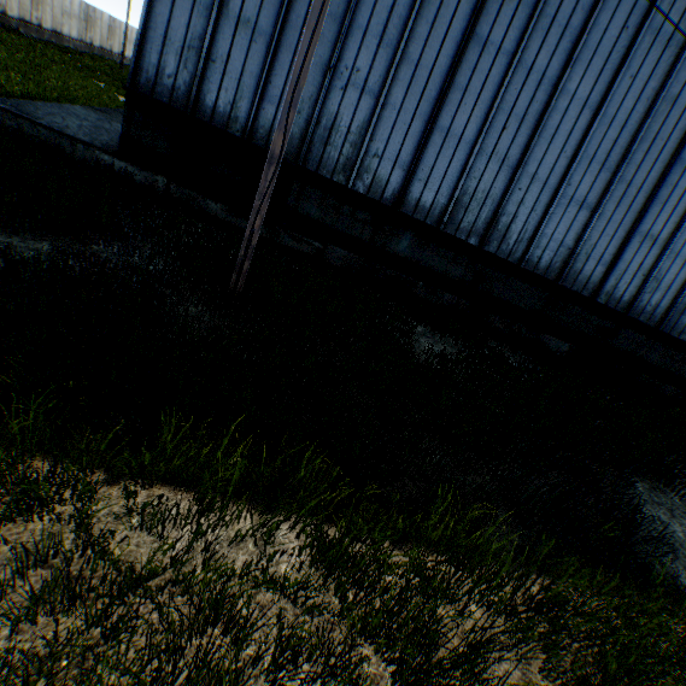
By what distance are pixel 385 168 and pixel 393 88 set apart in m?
1.88

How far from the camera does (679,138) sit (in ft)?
37.9

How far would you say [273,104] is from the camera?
9991 millimetres

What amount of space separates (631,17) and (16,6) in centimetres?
3660

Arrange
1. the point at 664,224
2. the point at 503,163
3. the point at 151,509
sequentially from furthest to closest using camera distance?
1. the point at 664,224
2. the point at 503,163
3. the point at 151,509

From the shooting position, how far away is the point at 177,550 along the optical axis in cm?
293

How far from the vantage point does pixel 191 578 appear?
277cm

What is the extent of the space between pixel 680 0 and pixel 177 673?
55.7 feet

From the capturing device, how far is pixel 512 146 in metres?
11.0

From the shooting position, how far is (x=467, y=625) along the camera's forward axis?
3.60m

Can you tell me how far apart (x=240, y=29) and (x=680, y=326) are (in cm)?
1616

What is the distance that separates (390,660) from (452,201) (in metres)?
10.8

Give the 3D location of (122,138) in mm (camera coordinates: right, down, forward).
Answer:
(-5576, -5150, 9935)

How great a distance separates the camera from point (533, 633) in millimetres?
3620

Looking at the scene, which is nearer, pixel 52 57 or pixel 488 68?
pixel 488 68

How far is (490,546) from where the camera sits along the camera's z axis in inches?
161

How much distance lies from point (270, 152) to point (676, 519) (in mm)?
9606

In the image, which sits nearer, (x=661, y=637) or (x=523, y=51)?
(x=661, y=637)

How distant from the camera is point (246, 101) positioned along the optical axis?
9.90 m

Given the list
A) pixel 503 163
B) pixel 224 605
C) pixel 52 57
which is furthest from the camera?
pixel 52 57

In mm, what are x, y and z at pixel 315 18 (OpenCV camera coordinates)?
(-357, -4133, 5094)

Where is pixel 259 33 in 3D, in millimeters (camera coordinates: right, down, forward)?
(-2003, -7415, 9552)

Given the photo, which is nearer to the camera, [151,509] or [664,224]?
[151,509]
